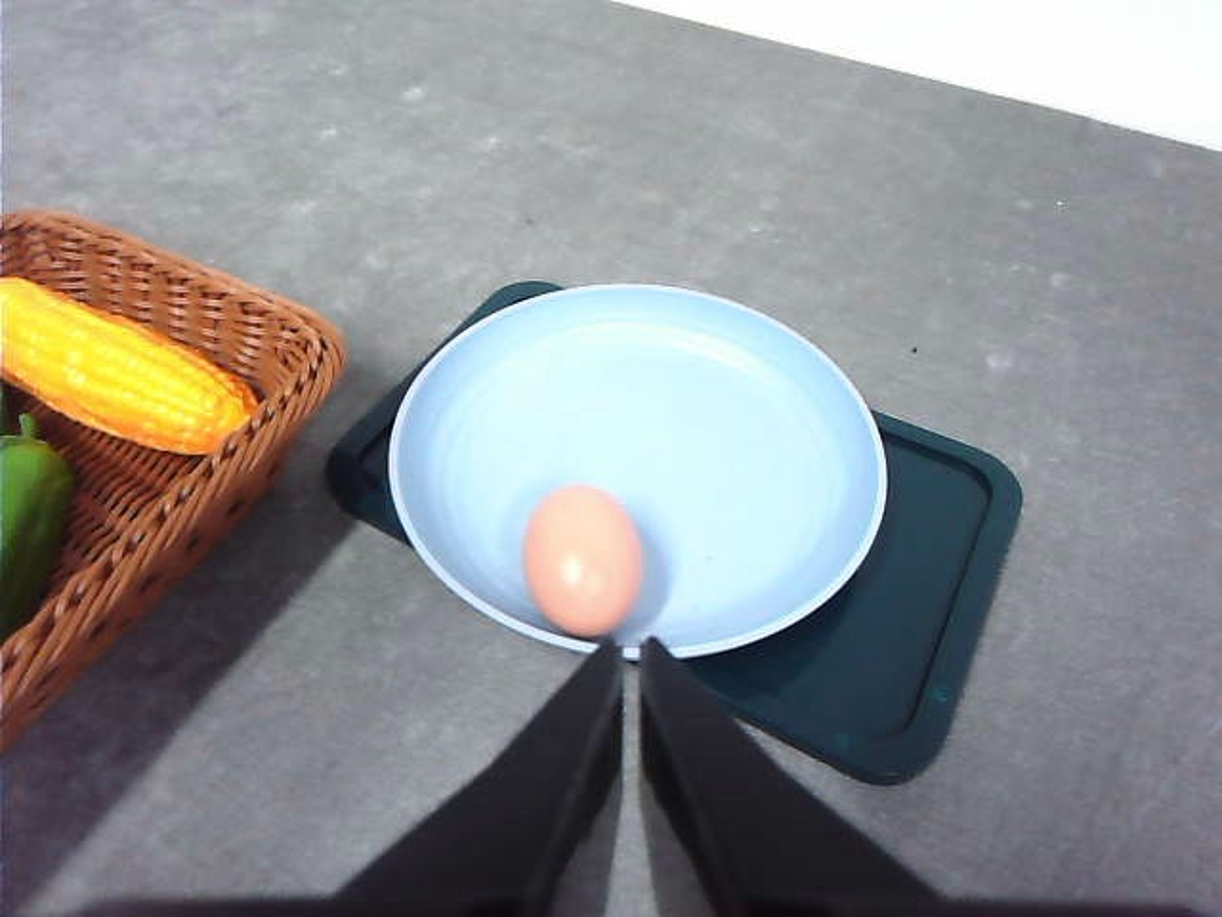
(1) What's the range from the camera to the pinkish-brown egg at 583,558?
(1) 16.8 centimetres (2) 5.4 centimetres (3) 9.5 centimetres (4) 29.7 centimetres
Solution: (4)
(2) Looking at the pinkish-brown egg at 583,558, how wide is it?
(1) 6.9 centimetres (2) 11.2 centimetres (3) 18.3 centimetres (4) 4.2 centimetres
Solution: (4)
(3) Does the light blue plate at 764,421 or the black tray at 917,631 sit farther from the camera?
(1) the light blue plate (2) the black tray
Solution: (1)
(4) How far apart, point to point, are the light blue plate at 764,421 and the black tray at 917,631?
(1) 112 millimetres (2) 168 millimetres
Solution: (1)
